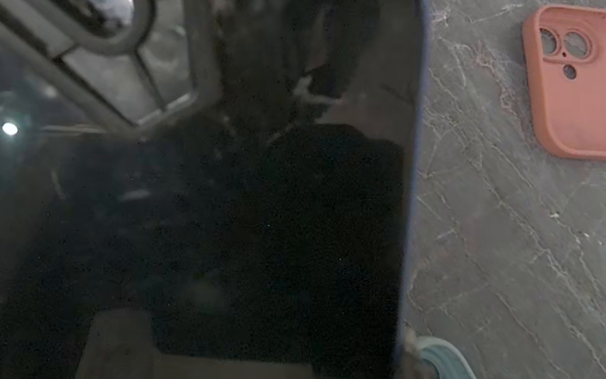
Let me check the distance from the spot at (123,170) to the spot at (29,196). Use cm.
Approximately 1.6 cm.

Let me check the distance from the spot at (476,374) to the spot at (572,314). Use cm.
Approximately 5.4 cm.

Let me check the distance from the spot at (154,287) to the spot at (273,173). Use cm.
Approximately 2.7 cm.

